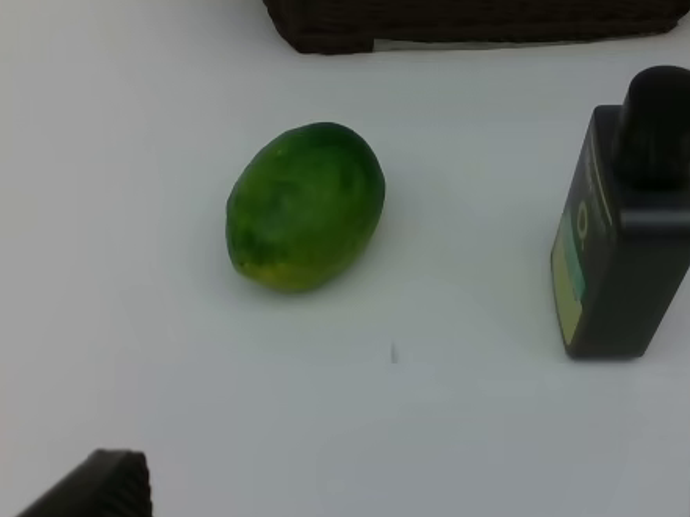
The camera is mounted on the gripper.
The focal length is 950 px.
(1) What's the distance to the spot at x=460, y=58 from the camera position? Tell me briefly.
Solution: The spot at x=460, y=58 has a depth from the camera of 53.4 centimetres.
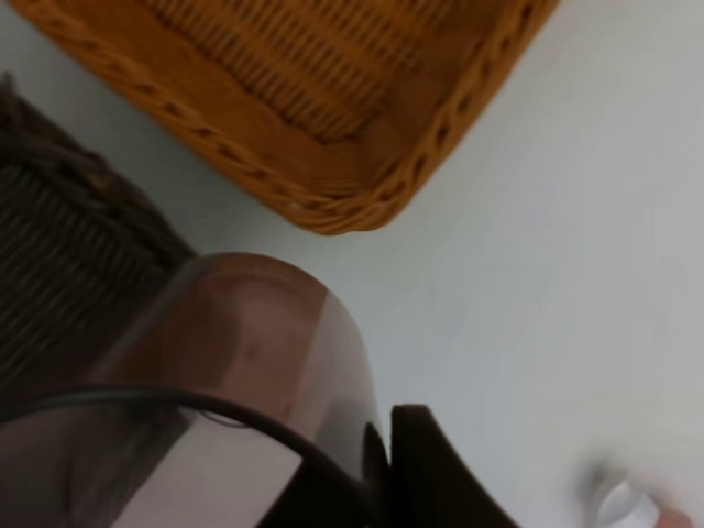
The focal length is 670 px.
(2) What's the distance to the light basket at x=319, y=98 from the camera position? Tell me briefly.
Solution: The light basket at x=319, y=98 has a depth from the camera of 28.5 centimetres.
